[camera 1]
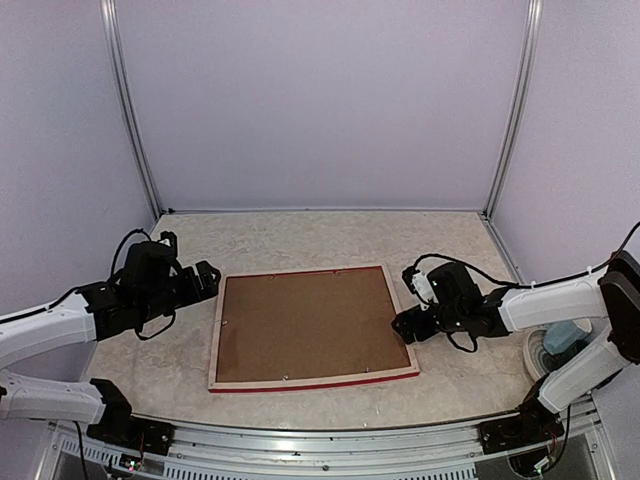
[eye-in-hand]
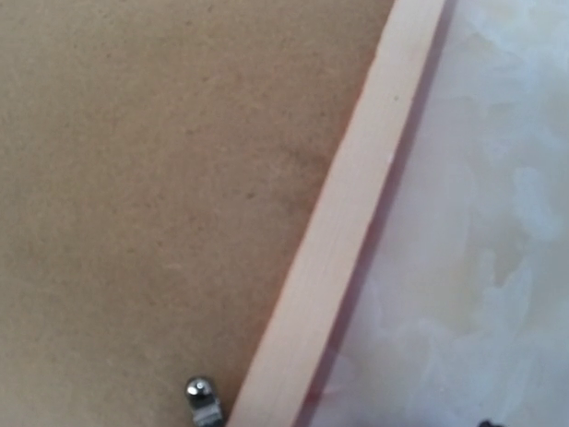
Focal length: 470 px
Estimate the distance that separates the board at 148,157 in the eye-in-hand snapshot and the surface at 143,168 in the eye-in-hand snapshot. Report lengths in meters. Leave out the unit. 0.004
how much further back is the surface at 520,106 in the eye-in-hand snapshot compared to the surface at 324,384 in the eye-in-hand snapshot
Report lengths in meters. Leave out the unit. 0.022
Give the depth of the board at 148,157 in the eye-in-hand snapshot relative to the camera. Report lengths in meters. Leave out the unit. 0.139
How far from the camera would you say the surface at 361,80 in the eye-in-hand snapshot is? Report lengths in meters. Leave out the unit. 0.142
